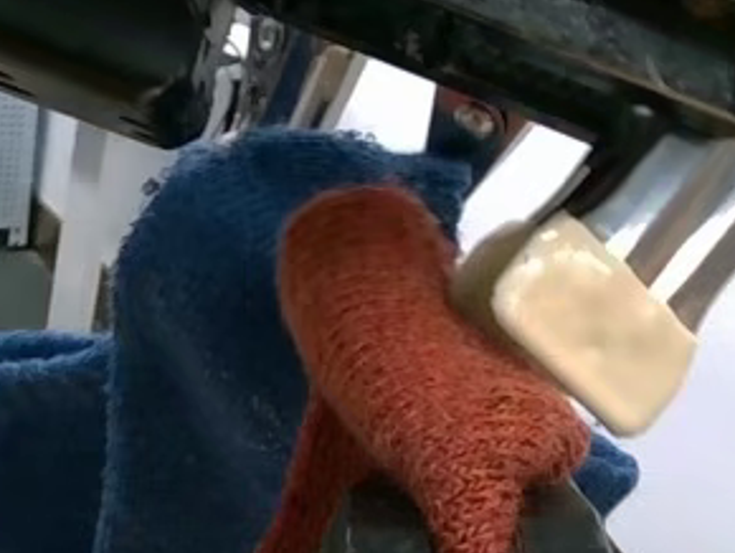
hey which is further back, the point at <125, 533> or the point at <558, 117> the point at <125, 533>
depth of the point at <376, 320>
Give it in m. 0.091 m
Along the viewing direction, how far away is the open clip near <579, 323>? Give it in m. 0.097 m
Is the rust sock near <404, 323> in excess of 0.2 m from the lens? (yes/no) no
